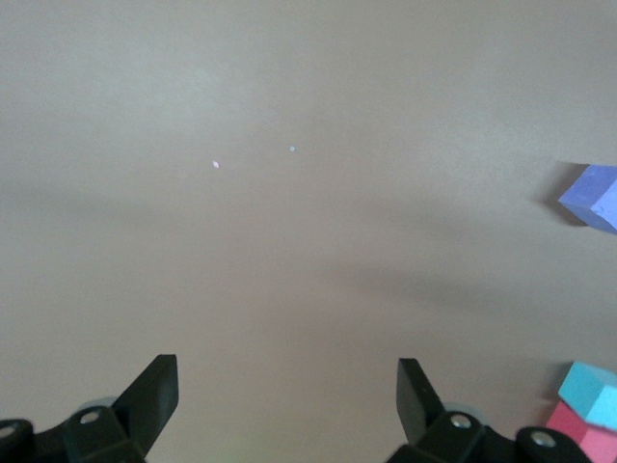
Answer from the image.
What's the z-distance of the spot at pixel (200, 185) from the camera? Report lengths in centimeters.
about 48.5 cm
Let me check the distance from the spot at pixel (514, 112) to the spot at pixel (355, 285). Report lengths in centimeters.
about 30.2 cm
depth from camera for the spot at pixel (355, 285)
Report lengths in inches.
about 20.5 in
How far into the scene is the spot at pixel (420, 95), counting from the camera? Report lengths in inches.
about 18.2 in
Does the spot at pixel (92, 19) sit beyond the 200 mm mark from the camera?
yes
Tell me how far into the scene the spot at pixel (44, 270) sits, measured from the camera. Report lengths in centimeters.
about 50.9 cm
